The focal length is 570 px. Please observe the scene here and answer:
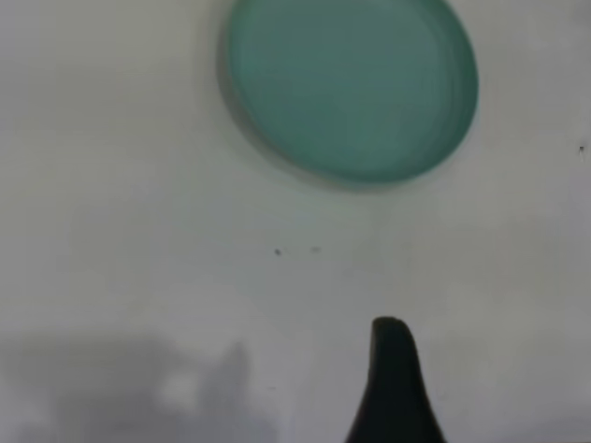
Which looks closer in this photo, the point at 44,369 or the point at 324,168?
the point at 44,369

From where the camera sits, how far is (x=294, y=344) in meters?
0.385

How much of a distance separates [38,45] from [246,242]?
189mm

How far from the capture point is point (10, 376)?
0.336 meters

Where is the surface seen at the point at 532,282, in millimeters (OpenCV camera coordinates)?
(186, 48, 450)

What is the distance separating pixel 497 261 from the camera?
0.445 metres

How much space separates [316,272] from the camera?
0.401 metres

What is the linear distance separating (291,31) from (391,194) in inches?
5.72

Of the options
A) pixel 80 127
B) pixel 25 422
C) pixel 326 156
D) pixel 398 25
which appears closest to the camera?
pixel 25 422

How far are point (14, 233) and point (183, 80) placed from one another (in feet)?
0.495

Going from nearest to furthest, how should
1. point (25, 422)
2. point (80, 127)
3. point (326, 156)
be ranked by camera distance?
1. point (25, 422)
2. point (80, 127)
3. point (326, 156)

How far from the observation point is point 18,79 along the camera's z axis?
0.377 metres

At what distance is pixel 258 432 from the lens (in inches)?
14.44

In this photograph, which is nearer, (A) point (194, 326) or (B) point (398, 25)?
(A) point (194, 326)

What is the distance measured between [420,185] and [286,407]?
193 mm

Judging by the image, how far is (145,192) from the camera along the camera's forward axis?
38.1 centimetres

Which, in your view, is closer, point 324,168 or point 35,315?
point 35,315

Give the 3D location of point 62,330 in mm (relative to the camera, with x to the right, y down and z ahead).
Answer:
(-140, 66, 348)

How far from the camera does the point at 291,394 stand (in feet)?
1.239

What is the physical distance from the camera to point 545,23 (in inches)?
20.20

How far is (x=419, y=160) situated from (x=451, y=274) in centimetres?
9.0

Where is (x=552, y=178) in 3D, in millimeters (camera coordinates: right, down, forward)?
(213, -36, 477)

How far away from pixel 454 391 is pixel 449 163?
17.3 centimetres
